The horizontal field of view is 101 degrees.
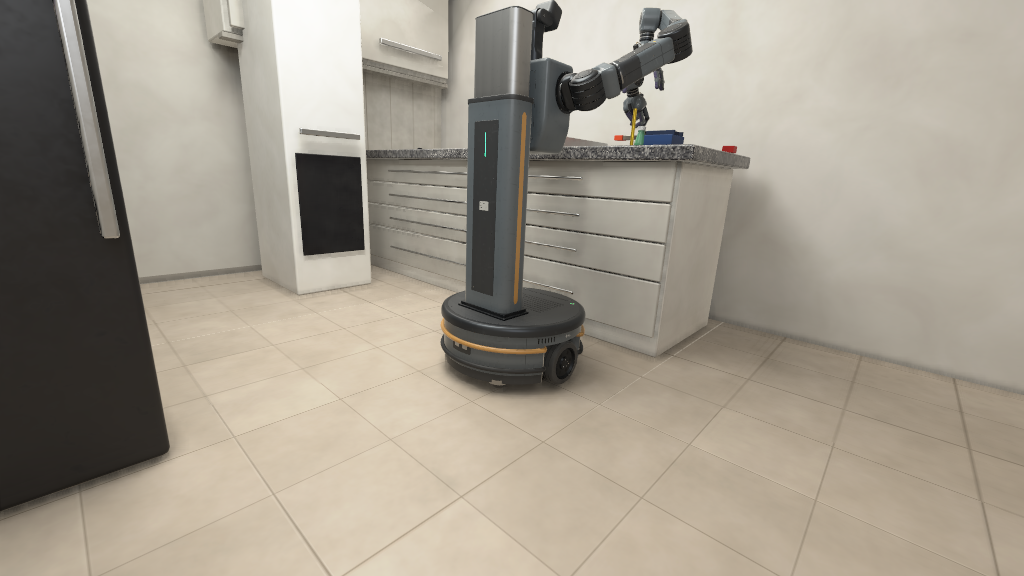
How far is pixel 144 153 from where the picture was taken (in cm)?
258.7

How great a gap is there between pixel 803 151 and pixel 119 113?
12.414 ft

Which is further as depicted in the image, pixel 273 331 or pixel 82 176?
pixel 273 331

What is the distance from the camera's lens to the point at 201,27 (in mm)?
2661

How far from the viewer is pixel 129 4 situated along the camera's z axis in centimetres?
241.2

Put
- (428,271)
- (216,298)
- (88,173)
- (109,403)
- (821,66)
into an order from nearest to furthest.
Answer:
(88,173) → (109,403) → (821,66) → (216,298) → (428,271)

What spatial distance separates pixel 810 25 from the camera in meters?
1.989

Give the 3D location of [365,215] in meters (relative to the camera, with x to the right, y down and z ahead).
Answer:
(-0.978, -0.484, 2.810)

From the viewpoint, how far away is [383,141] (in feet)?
11.535

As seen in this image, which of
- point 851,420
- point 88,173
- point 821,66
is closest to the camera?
point 88,173

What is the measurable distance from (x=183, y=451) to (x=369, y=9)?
3.052m

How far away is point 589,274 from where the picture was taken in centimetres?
206.4

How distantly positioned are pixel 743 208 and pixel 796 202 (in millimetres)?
244

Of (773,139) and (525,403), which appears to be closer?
(525,403)

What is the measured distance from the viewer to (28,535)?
881 mm

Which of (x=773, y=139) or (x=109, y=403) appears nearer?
(x=109, y=403)

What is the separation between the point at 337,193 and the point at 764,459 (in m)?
2.549

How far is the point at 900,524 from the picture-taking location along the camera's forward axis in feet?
3.328

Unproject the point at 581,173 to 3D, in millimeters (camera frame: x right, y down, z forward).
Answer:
(331, -545, 2005)

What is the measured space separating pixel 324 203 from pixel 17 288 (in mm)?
1789

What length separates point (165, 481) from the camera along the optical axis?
1046mm

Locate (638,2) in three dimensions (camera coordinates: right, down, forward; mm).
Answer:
(755, -1703, 2512)

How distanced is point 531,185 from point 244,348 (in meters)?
1.549
